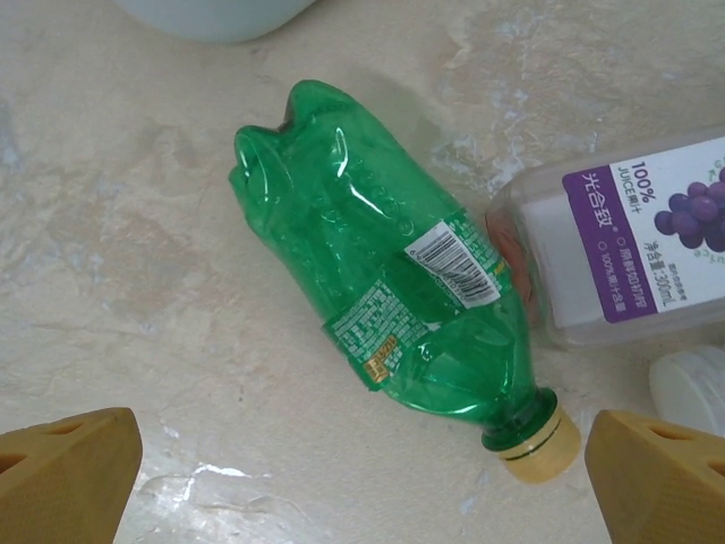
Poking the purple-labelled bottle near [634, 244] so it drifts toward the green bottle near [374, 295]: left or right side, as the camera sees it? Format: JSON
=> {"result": "right"}
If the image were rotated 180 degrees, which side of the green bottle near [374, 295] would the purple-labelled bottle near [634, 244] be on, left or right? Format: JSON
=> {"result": "left"}
